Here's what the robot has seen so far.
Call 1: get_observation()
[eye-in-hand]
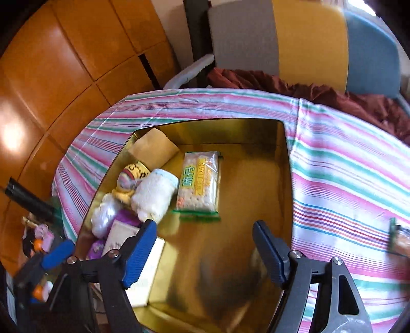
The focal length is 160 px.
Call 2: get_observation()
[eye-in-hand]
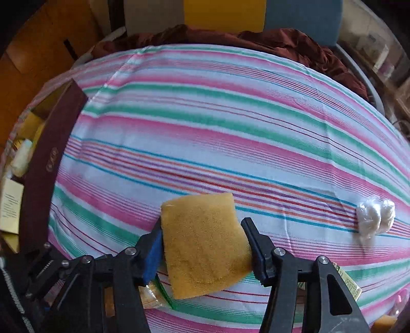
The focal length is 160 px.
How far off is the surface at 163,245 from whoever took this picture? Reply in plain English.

Roughly 9.8 cm.

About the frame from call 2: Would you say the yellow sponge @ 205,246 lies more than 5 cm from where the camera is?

Yep

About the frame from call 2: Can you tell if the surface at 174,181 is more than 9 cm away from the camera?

Yep

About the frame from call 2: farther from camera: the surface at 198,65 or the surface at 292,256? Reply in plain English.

Looks like the surface at 198,65.

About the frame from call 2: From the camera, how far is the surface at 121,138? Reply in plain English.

The surface at 121,138 sits about 15.8 cm away.

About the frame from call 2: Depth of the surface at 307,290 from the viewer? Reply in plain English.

It's roughly 5.7 cm from the lens.

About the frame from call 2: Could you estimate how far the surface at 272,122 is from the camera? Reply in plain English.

Around 15.7 cm.

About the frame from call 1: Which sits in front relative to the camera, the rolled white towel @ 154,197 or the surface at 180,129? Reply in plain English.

The rolled white towel @ 154,197 is closest.

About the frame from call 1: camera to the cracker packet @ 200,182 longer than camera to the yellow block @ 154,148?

Nope

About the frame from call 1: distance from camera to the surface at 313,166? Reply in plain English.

About 20.0 cm.

